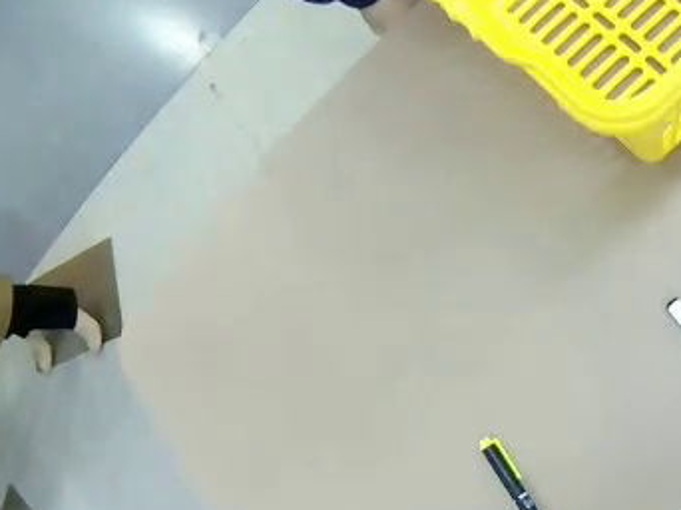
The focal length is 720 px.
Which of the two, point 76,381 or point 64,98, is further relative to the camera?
point 64,98

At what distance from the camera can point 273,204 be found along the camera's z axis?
2.007 feet

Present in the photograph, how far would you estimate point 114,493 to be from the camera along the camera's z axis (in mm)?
1806

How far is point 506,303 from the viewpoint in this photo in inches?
19.63

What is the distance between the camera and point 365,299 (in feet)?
1.814

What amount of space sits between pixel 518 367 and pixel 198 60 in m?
1.688

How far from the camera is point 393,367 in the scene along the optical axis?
53.2 centimetres

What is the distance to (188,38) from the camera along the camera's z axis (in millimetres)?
2000

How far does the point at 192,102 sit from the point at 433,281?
1.554 meters

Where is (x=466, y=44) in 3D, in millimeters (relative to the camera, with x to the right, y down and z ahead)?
(97, -168, 551)

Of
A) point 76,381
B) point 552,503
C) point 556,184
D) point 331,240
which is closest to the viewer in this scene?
point 552,503

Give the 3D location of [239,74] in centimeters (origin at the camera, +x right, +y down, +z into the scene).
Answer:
(-27.3, -47.9, 187.4)

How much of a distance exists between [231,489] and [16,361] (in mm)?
1773

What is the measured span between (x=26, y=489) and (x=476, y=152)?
6.431 ft

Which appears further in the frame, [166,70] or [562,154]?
[166,70]

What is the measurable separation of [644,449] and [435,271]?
0.650ft

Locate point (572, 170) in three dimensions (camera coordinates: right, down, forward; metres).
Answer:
(0.163, -0.062, 0.493)

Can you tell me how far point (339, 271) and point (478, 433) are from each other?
6.61 inches

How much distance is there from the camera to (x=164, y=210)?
6.272 feet

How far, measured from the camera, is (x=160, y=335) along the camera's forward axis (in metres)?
0.650

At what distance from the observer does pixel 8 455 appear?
2048 millimetres

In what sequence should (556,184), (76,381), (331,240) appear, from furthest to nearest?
1. (76,381)
2. (331,240)
3. (556,184)

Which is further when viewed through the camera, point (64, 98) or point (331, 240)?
point (64, 98)
